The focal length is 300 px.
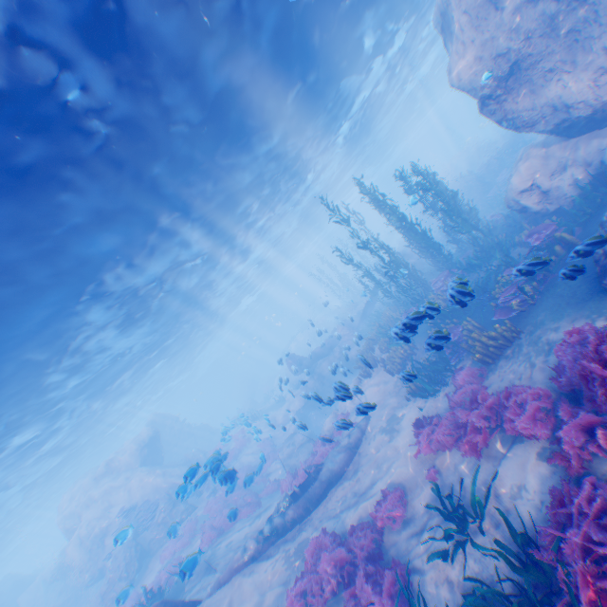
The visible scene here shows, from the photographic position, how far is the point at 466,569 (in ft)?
18.8

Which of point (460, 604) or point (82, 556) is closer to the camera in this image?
point (460, 604)

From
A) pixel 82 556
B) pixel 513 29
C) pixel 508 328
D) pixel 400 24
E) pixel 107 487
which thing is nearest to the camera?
pixel 508 328

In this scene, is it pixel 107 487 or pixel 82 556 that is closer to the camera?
pixel 82 556

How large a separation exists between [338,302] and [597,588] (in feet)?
182

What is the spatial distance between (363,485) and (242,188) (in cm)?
1567

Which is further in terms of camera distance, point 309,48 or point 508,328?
point 309,48

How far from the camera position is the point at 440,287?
1409cm

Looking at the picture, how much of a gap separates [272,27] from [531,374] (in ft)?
42.9

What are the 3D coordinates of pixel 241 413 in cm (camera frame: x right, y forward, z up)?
(-410, 2005, -730)

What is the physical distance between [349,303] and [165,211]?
27413 mm

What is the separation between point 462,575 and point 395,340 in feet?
15.7

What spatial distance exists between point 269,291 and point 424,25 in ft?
158

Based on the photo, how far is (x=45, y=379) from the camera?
1546 cm

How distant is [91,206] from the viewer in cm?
970

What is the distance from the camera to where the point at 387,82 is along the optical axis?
80.4ft

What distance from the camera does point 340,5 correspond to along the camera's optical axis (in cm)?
1236

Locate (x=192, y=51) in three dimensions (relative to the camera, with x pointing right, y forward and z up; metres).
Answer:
(-3.14, 8.54, 7.08)

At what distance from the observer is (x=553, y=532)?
4297 millimetres

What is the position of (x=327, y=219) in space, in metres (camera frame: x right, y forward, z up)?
(4.30, 54.00, 14.93)

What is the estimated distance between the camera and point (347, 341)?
26.2 m

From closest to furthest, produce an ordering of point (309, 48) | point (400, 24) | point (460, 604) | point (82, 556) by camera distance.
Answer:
point (460, 604) → point (309, 48) → point (400, 24) → point (82, 556)

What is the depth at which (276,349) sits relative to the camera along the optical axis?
67.6 metres
